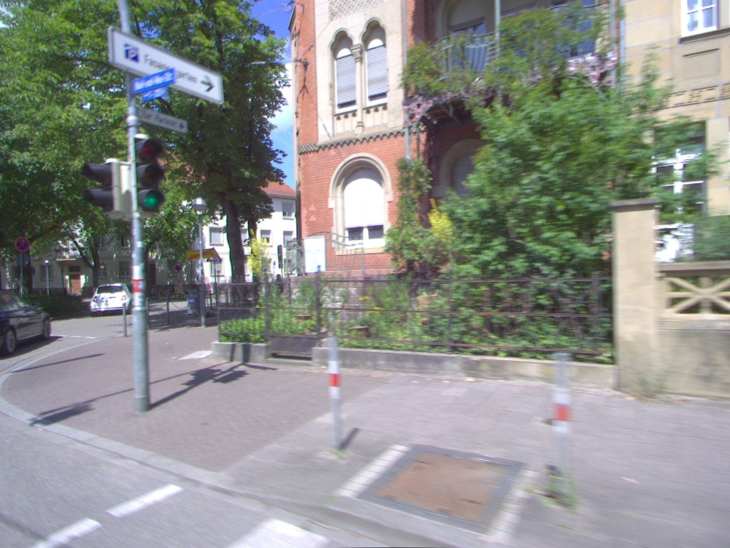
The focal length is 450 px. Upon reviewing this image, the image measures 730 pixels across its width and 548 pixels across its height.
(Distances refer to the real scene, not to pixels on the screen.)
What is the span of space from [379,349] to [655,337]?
11.8 feet

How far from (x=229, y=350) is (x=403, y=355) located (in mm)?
3340

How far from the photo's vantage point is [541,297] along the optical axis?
555cm

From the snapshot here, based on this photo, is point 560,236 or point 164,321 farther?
point 164,321

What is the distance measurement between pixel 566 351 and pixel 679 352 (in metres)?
1.17

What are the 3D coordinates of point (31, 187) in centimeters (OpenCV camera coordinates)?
(-1462, -365, 2068)

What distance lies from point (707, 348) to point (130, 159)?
21.9ft

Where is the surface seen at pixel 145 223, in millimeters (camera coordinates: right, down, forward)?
(-2590, -571, 5478)

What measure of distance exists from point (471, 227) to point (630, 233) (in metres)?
2.05

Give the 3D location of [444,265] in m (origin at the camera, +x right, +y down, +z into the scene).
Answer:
(1.76, -0.18, 9.77)

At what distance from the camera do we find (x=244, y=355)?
7.72 metres

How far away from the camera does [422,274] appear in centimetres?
1030

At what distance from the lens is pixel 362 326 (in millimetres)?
7632

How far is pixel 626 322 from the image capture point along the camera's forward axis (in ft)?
15.8

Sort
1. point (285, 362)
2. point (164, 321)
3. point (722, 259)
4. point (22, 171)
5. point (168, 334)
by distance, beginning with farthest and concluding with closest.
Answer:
point (22, 171), point (164, 321), point (168, 334), point (285, 362), point (722, 259)

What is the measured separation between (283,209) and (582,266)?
47.5 metres

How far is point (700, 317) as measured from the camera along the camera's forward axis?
4554 millimetres

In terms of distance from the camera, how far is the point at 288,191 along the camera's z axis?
5195 cm

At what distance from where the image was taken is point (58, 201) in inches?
871

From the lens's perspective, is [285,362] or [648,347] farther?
[285,362]

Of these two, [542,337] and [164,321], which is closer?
[542,337]

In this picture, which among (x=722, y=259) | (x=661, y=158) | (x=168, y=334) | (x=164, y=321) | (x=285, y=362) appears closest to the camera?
(x=722, y=259)

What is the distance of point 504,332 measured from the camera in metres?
6.91
